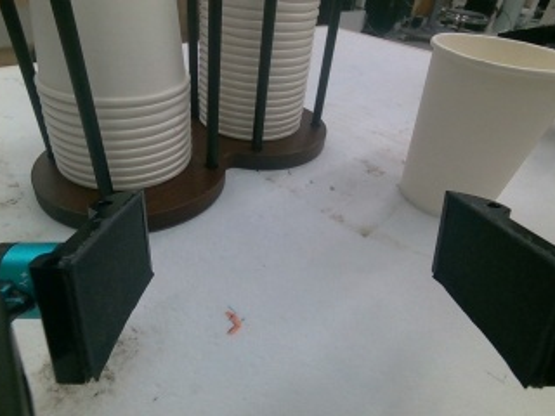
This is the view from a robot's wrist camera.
how far is it the small orange scrap at <235, 323> to the holder at <177, 184>
(in centimetres) Roughly is fine.
=> 9 cm
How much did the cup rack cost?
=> The photo doesn't show what the rack cost.
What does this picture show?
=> Two gripper jaws reach over a tabletop with stacks of paper cups in a rack and a single cup standing on its own.
Which sits closer to the camera, the small orange scrap at <235, 323> or the point at <172, 77>, in this frame?
=> the small orange scrap at <235, 323>
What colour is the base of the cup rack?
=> The base is dark brown.
